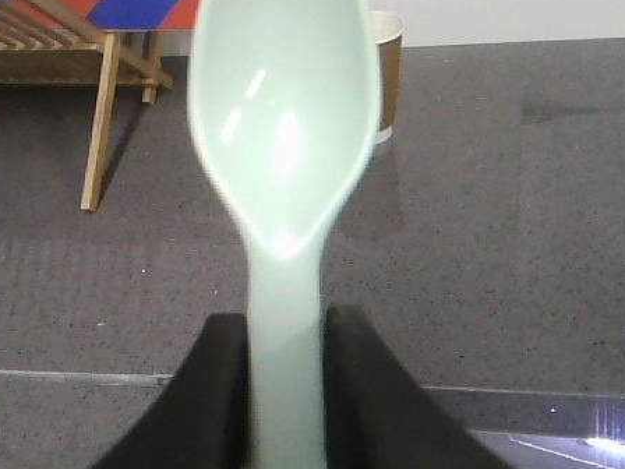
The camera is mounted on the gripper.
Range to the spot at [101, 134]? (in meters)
0.724
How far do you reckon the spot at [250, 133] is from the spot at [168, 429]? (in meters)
0.064
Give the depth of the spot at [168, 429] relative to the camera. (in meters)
0.081
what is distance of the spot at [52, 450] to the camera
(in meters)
0.503
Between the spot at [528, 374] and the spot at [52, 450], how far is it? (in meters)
0.349
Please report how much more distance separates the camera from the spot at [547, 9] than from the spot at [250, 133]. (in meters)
0.798
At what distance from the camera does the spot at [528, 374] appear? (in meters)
0.523
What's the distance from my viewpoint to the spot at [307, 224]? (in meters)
0.120
